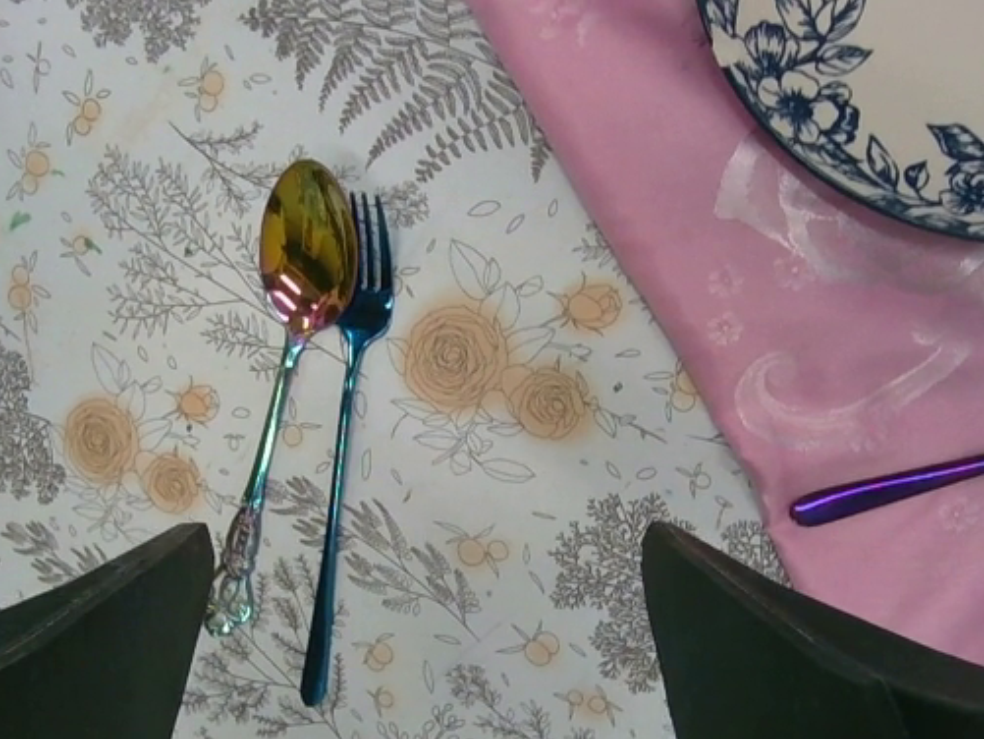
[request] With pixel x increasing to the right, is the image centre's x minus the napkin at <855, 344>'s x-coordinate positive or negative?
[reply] negative
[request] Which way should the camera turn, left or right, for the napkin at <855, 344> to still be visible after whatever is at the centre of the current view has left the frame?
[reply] right
